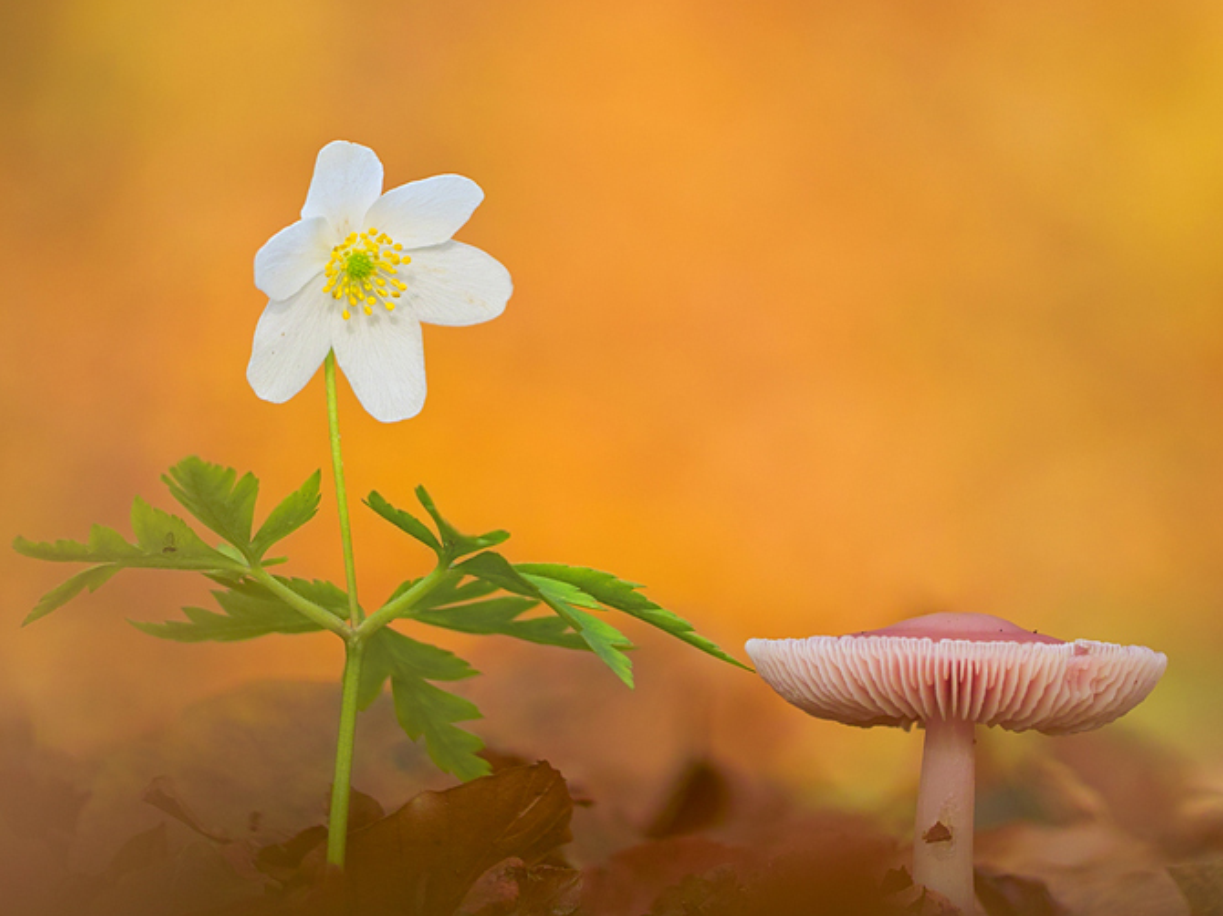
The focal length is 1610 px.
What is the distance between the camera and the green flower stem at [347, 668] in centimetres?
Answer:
About 18.9 cm from the camera.
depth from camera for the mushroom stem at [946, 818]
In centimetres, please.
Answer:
20.8 cm from the camera.
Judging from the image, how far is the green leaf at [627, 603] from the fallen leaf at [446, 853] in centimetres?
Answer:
They're about 3.5 cm apart.
